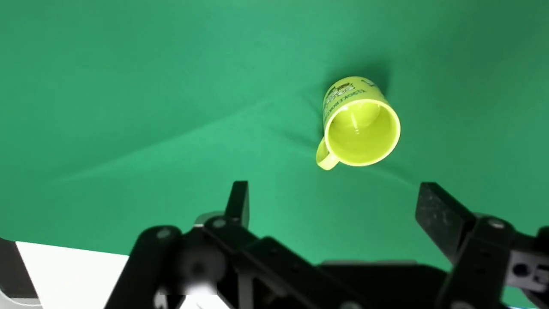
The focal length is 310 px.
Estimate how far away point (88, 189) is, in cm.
56.7
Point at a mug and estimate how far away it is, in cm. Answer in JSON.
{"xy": [362, 131], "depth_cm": 44.0}
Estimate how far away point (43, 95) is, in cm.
47.9
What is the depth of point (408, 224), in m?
0.548
